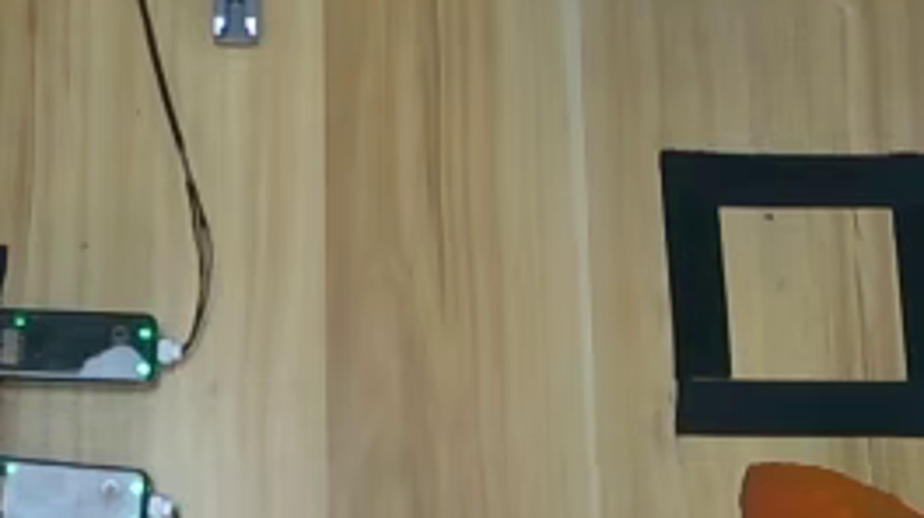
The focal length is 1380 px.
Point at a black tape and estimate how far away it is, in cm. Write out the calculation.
Position in the image: (701, 183)
Endpoints: (813, 155), (813, 435)
Size in the image = 435 - 155 = 280 px
Physical size ≈ 10.0 cm
Depth = focal length * physical size / size in the image = 1380 * 10.0 / 280 = 49.3 cm
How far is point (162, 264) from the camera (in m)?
0.47
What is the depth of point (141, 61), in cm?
48.1
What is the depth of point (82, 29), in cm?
48.2
